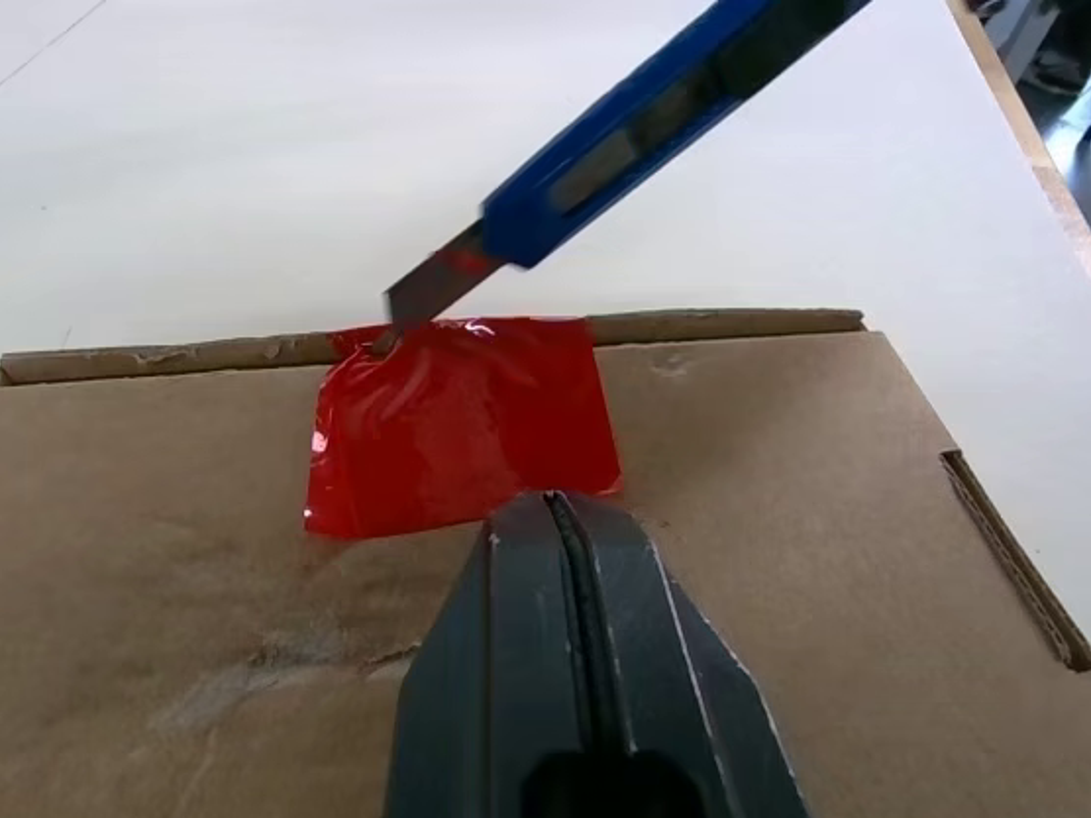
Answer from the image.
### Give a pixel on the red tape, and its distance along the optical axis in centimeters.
[462, 420], 11.5 centimetres

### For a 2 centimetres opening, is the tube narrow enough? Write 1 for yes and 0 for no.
Not in this picture.

